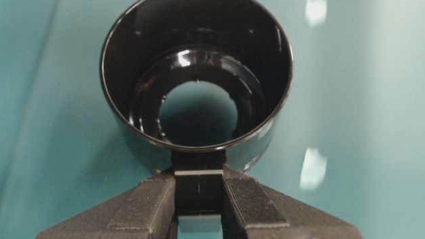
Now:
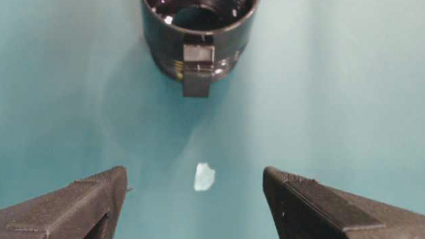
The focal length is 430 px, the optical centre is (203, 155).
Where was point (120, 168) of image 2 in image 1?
moved
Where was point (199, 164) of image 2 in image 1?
[306, 150]
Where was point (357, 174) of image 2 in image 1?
out of view
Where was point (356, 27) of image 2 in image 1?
out of view
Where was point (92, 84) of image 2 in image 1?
hidden
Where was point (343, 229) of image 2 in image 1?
on the gripper
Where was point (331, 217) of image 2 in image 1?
on the gripper
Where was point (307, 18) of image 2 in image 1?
out of view
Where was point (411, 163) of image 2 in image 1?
out of view
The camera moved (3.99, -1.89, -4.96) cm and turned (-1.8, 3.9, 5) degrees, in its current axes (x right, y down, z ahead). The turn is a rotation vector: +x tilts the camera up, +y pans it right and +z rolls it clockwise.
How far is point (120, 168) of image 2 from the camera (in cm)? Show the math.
Same point in image 1: it moved, so can't triangulate
Depth by eye ≈ 15.6 cm
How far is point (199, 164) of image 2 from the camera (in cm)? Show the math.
Same point in image 1: (306, 150)
Lens distortion: small
Corrected for the turn = (306, 150) rotated by (1.8, -3.9, -5) degrees = (274, 129)
Parallax in x = 274 - 199 = 75 px
Pixels from centre = 274 - 203 = 71 px
Depth = (focal length * move right - pixels from centre * move ahead) / parallax = (430 * 3.99 - 71 * (-4.96)) / 75 = (1715.7 - (-352.16)) / 75 = 2067.86 / 75 = 27.6 cm
